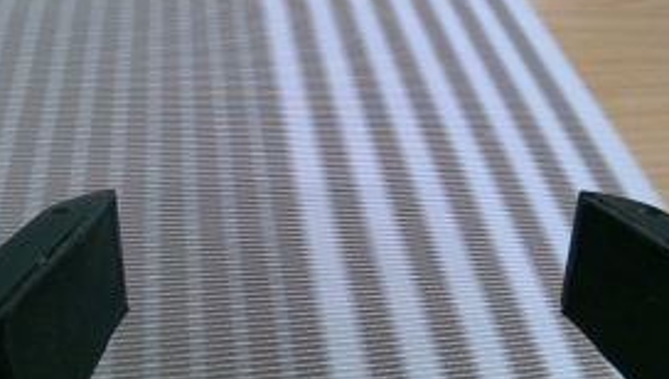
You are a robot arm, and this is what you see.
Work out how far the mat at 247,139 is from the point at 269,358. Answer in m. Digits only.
0.085
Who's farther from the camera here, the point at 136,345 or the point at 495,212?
point at 495,212
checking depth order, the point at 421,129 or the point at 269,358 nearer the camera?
point at 269,358
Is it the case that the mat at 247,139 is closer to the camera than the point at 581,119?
Yes
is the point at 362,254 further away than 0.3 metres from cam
No
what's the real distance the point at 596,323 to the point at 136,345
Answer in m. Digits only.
0.117
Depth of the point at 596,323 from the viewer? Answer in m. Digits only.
0.090
